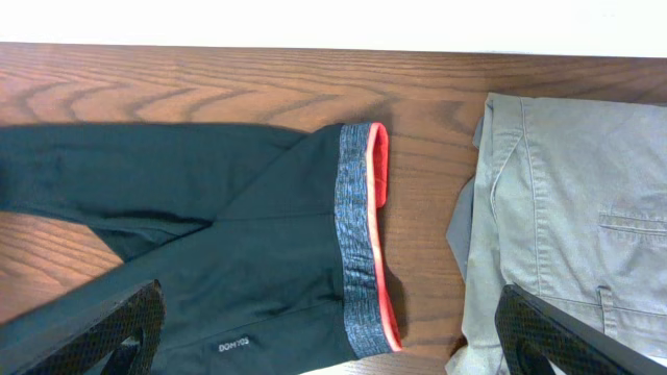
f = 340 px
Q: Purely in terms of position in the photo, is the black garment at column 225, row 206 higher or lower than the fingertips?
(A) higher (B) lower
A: A
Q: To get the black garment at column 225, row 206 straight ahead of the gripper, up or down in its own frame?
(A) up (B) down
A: B
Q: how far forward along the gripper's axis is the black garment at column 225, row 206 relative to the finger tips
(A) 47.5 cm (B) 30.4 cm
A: B
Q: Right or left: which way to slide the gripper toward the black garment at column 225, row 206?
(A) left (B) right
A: A
